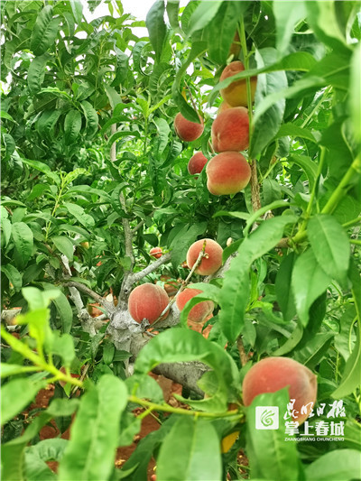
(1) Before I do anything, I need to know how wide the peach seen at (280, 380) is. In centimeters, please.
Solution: Side to side, the width of the peach seen at (280, 380) is about 7.7 cm.
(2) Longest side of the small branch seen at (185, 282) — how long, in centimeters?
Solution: Along its longest axis, the small branch seen at (185, 282) measures 13.8 cm.
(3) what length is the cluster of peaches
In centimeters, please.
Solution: The estimated length of the cluster of peaches is 18.9 cm.
